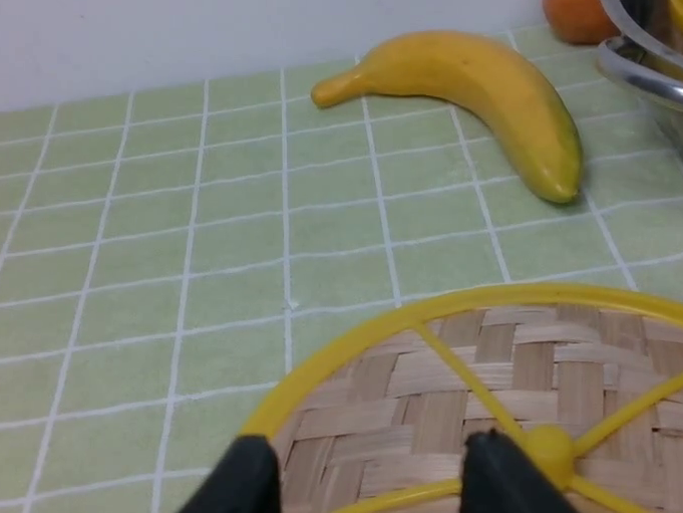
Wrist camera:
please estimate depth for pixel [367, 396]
30.8 centimetres

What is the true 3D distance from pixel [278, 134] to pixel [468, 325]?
19.8 centimetres

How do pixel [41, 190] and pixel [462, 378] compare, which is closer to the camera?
pixel [462, 378]

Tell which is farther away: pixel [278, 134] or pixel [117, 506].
pixel [278, 134]

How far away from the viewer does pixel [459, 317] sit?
34.1 centimetres

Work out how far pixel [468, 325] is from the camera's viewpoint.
33.3 centimetres

